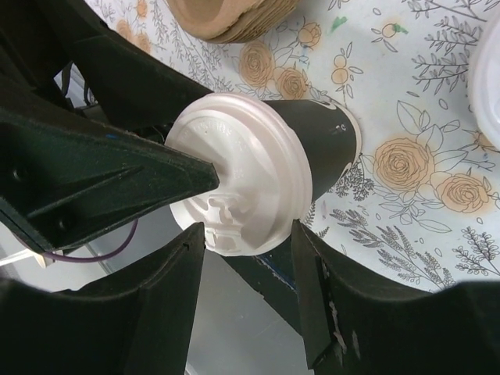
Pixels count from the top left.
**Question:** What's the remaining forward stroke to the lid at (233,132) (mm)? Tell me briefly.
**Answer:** I'd say 33 millimetres.

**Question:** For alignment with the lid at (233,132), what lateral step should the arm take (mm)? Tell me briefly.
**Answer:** About 7 millimetres left.

